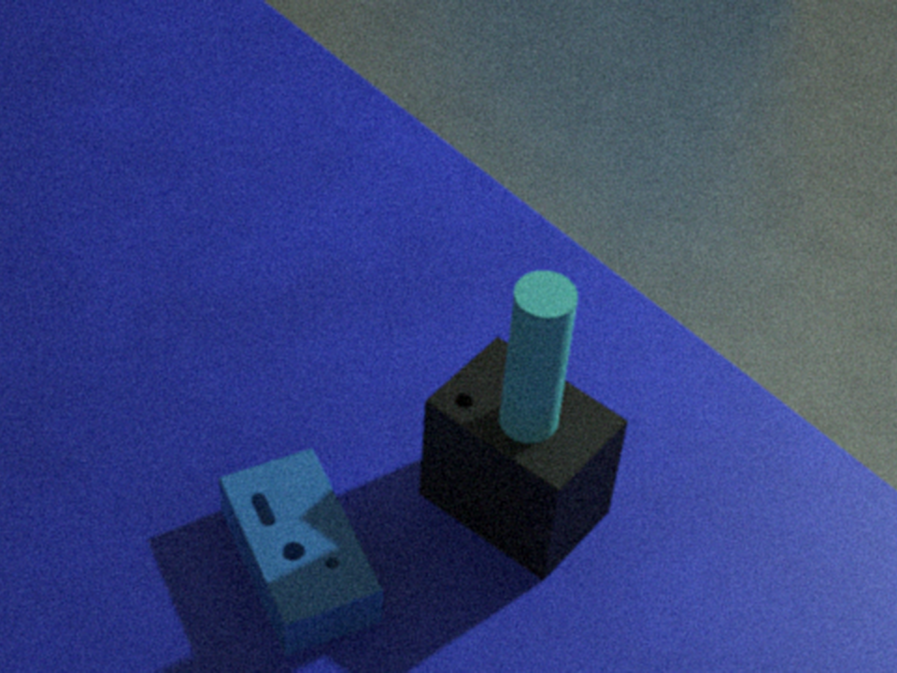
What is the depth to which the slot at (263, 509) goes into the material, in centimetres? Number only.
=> 0.7
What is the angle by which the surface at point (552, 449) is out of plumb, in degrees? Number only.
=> 89
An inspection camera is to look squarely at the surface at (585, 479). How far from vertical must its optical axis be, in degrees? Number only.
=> 89
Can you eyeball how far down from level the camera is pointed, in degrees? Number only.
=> 48
